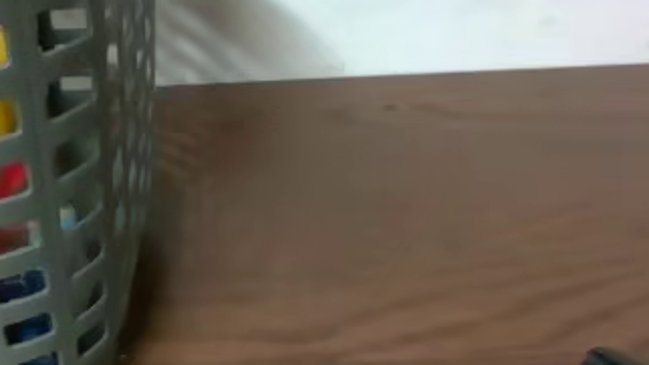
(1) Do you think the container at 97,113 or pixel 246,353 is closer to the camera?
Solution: container at 97,113
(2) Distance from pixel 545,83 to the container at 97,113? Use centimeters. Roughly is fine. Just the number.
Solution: 50
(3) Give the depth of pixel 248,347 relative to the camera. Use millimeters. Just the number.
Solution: 336
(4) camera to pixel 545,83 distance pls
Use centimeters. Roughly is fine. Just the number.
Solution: 63
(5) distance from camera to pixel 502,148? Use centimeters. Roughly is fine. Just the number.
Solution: 52
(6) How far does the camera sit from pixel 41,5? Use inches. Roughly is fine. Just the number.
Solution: 7
